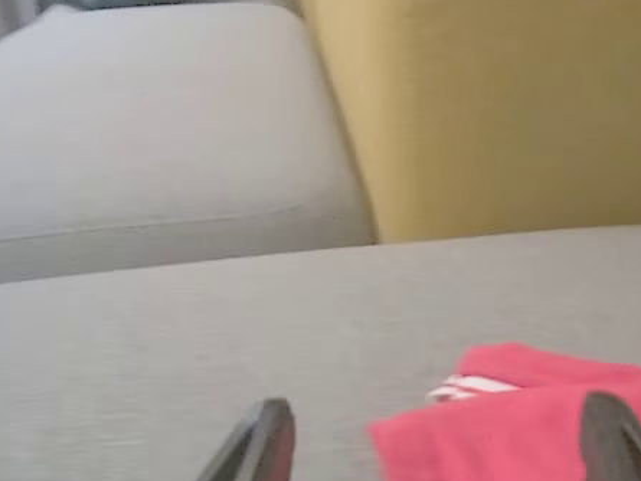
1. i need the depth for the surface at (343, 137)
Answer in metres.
Close to 0.834 meters.
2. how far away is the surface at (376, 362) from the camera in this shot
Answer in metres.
Looks like 0.296 meters.
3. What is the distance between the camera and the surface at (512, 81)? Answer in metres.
Maybe 0.499 meters.
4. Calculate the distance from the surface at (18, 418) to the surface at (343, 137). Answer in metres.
I get 0.598 meters.
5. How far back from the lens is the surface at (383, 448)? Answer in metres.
Its depth is about 0.194 meters.
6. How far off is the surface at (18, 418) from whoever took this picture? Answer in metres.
Looks like 0.284 meters.
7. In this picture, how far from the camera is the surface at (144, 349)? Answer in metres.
0.325 meters.
